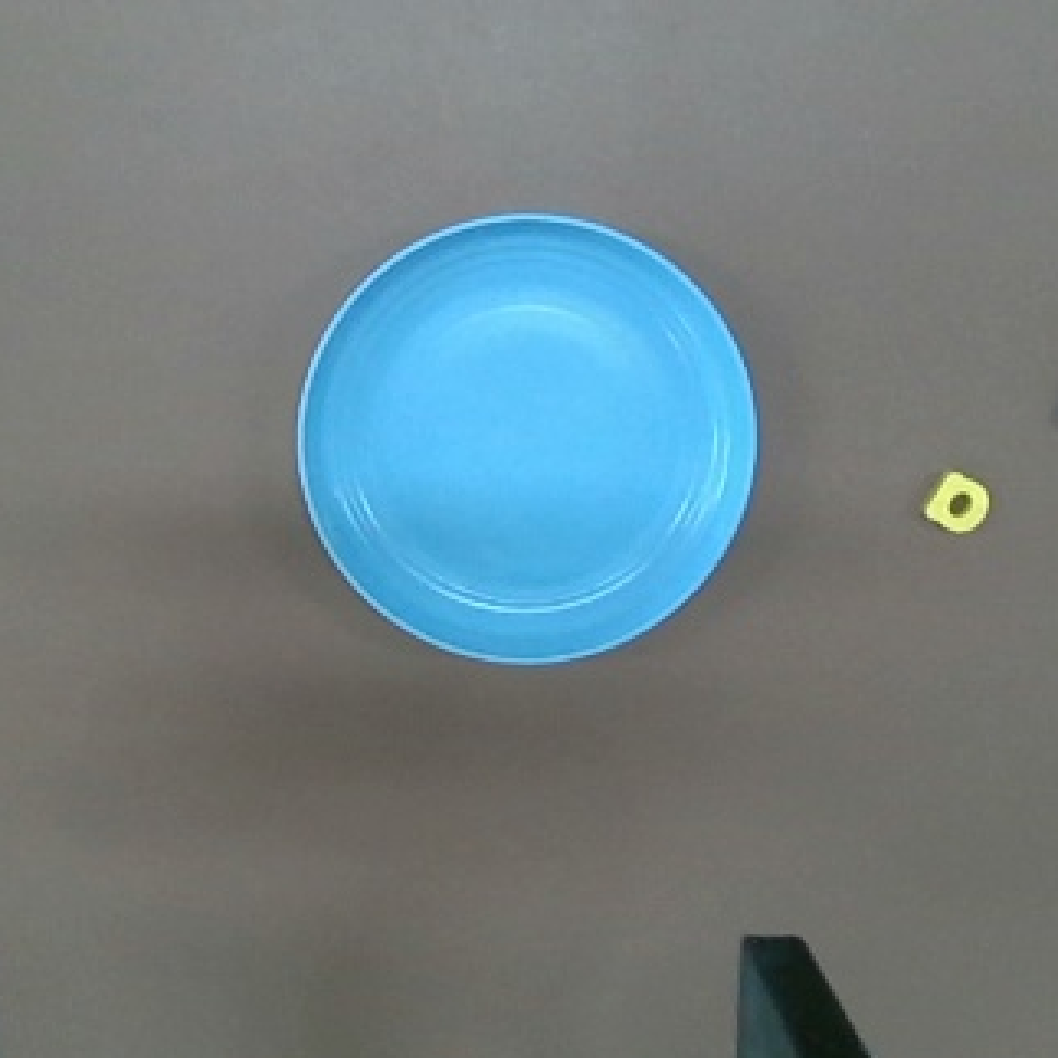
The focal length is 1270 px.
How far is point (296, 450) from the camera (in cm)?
57.7
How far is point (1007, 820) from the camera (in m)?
0.604
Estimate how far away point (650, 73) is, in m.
0.540
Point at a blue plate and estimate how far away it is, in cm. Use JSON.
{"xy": [529, 424], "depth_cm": 56.5}
